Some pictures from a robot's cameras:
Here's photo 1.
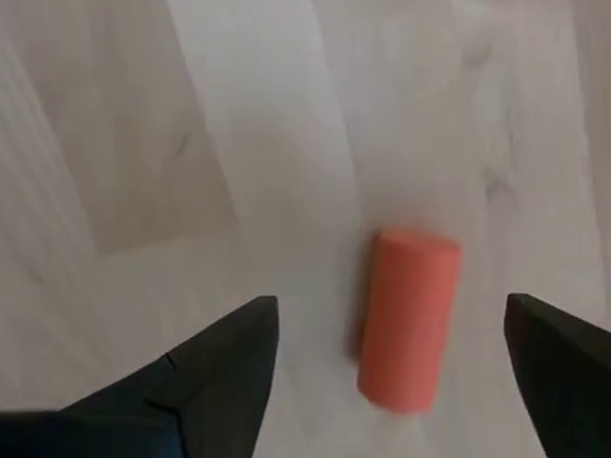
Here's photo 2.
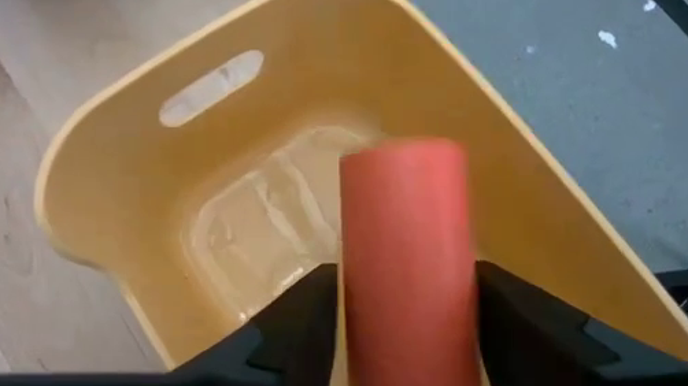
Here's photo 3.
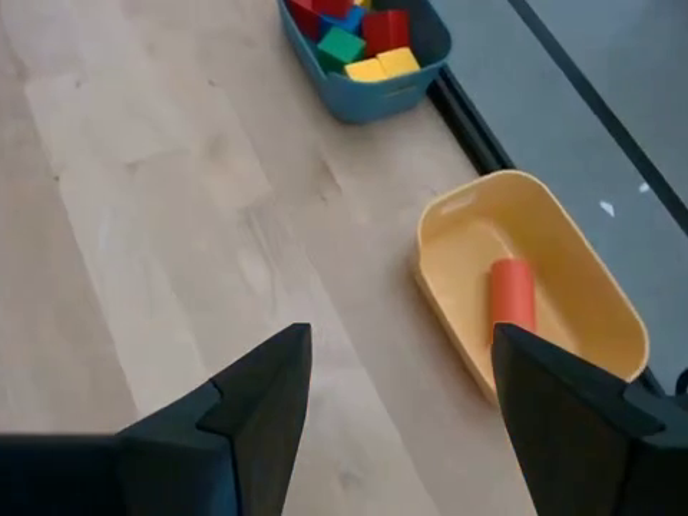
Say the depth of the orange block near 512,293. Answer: The depth is 319 mm.
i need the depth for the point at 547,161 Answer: It's 1398 mm away.
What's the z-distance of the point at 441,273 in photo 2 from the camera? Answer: The point at 441,273 in photo 2 sits about 88 mm away.
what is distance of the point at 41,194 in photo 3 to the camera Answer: It's 331 mm away.
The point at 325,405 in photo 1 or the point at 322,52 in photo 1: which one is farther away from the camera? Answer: The farther one is the point at 325,405 in photo 1.
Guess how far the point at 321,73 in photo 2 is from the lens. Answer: Somewhere near 143 mm.
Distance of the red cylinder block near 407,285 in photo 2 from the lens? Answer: Its depth is about 88 mm.
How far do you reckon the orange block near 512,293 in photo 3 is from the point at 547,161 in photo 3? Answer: approx 1233 mm
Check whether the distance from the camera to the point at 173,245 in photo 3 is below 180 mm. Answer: No.
